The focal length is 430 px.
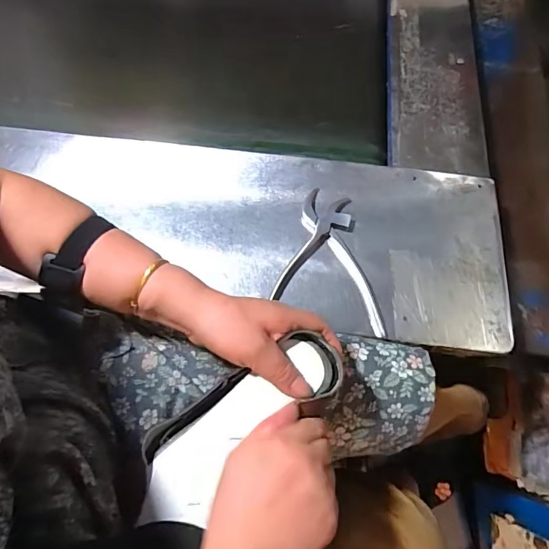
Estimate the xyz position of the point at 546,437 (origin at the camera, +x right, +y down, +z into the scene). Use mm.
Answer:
(520, 301, 877)

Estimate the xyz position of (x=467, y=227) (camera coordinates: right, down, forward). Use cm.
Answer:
(23.9, -6.3, 53.0)

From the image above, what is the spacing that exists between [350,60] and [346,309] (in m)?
0.49

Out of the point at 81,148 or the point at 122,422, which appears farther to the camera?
the point at 81,148

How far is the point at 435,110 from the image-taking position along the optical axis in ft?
1.95

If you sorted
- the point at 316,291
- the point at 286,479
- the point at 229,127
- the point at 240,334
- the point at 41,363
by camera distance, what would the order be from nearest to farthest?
the point at 286,479
the point at 240,334
the point at 41,363
the point at 316,291
the point at 229,127

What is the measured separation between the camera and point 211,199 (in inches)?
21.34

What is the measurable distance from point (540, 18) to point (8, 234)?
886 millimetres

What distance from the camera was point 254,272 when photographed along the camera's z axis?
0.52 meters

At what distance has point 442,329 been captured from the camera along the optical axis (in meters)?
0.49

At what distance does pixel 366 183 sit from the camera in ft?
1.78

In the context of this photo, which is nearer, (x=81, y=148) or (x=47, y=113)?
(x=81, y=148)

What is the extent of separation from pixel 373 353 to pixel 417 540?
0.622ft

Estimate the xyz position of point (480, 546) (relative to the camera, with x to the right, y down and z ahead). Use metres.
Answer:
(0.409, 0.528, 0.938)

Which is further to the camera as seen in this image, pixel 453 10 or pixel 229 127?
pixel 453 10

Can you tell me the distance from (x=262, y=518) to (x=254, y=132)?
0.47m

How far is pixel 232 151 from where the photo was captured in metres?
0.55

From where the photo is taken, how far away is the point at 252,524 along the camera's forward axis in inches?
12.25

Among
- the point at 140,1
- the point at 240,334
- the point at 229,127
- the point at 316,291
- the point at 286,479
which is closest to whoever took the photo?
the point at 286,479

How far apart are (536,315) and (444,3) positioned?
2.014 feet

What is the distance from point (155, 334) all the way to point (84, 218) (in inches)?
5.57

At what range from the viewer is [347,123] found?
0.60 metres

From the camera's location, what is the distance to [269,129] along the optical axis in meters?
0.60
